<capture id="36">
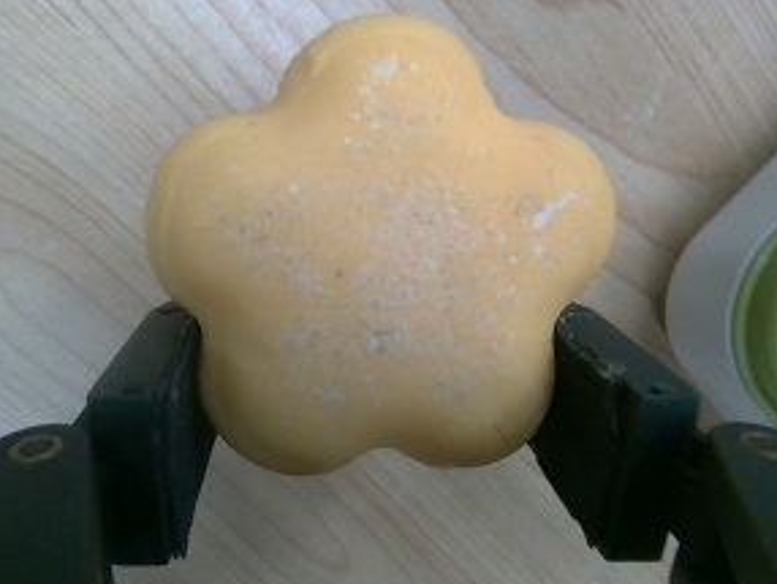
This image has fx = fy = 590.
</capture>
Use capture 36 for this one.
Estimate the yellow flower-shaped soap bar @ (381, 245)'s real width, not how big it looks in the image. 6.1 cm
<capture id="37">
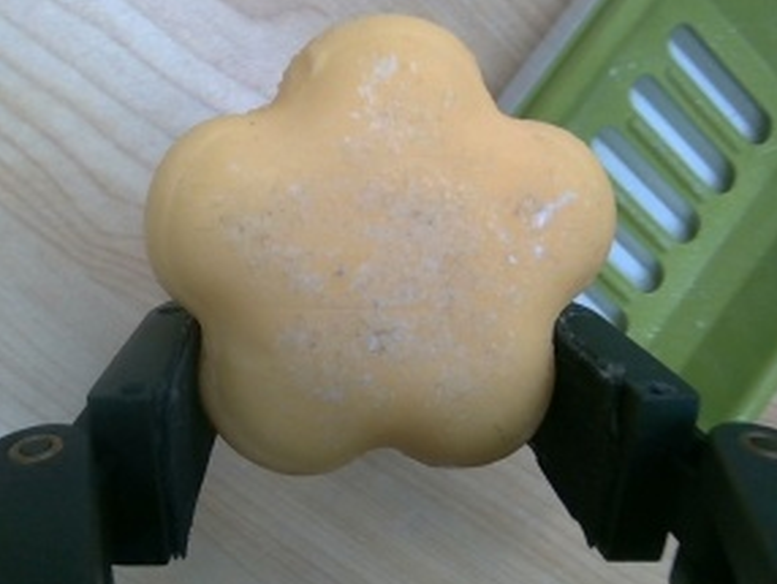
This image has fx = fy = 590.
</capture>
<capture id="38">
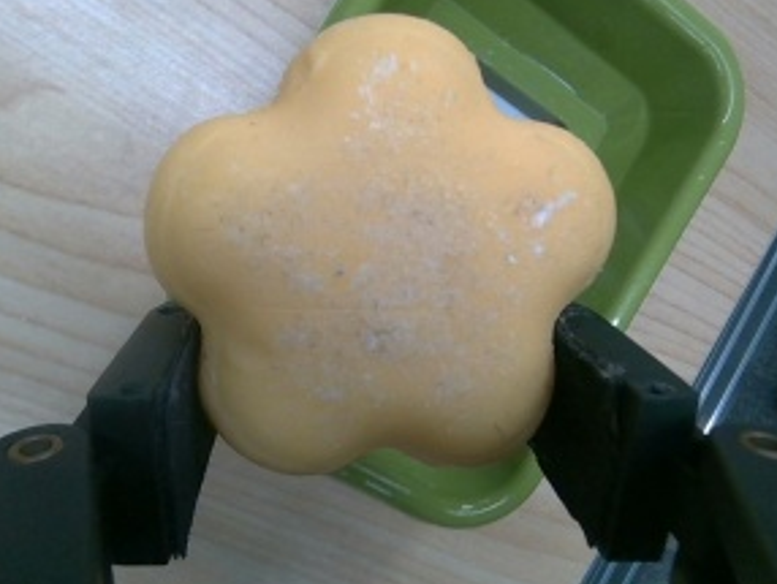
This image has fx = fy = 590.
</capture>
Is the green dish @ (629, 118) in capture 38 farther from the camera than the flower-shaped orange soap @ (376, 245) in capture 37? Yep
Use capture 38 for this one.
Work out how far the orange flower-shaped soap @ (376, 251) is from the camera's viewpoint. 7.1 cm
